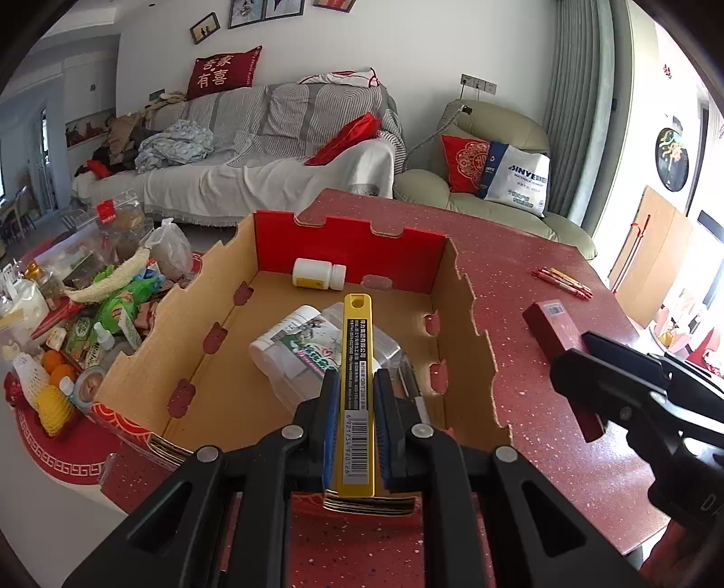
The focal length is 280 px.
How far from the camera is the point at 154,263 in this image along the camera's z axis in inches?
22.83

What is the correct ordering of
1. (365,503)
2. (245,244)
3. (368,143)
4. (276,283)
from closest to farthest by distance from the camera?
1. (365,503)
2. (245,244)
3. (276,283)
4. (368,143)

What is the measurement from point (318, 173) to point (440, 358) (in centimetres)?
107.3

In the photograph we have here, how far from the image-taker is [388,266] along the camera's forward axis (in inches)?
13.62

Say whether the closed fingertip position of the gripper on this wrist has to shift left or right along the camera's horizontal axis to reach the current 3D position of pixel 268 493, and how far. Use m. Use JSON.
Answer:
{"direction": "left", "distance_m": 0.021}

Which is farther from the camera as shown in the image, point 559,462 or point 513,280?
point 513,280

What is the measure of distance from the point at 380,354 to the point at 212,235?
150.9cm

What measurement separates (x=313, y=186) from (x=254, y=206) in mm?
323

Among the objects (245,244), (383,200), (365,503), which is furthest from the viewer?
(383,200)

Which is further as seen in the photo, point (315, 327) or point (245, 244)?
point (245, 244)

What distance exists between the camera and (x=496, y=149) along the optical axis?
1.041 m

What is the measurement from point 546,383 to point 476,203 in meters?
0.991

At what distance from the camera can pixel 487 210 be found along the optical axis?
1.008 metres

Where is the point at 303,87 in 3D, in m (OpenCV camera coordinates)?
(-0.332, -1.443, 1.360)

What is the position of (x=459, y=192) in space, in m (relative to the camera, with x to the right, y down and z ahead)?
(0.530, -0.592, 1.247)

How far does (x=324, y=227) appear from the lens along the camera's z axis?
1.053ft

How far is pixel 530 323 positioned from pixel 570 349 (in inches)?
0.96

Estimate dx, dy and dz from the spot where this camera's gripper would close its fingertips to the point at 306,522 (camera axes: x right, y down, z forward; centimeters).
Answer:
(-3.4, 11.7, 2.2)

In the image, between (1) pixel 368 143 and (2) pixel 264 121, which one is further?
(2) pixel 264 121

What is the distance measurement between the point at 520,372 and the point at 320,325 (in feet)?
0.779

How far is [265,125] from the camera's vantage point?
4.845 ft

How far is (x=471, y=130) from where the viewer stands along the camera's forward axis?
1295 mm

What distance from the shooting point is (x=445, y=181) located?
1301 mm

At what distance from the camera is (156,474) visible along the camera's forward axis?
15.0 centimetres

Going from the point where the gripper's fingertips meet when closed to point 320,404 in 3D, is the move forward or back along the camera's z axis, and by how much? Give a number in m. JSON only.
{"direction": "back", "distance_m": 0.037}

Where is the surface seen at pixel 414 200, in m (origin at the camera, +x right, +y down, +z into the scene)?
(0.231, -0.421, 1.005)

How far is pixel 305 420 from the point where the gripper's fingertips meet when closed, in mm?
46
